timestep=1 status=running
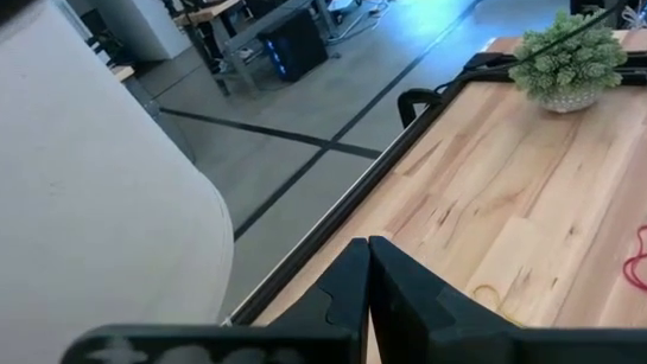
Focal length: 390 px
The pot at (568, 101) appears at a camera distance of 57.2 centimeters.
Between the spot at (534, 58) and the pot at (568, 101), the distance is 8.7 centimeters.
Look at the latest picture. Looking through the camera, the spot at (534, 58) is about 55.6 centimeters away.
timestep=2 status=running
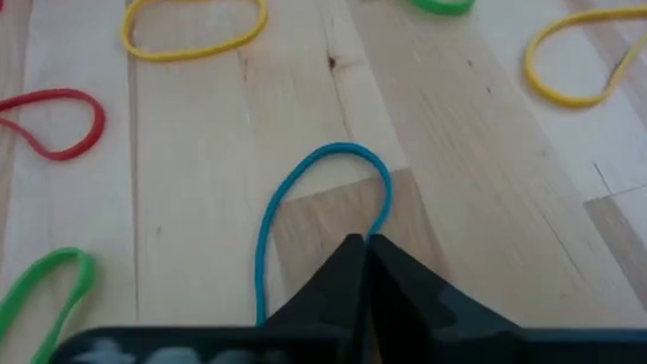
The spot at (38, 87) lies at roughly 15.6 centimeters from the camera.
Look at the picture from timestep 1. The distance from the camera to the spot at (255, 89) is 379.4 centimeters.
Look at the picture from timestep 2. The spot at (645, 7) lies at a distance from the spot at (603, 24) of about 1.5 centimeters.
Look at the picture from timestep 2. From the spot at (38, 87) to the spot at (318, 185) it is 12.4 centimeters.
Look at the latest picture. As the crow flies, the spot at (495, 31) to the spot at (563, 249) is 8.2 centimeters.
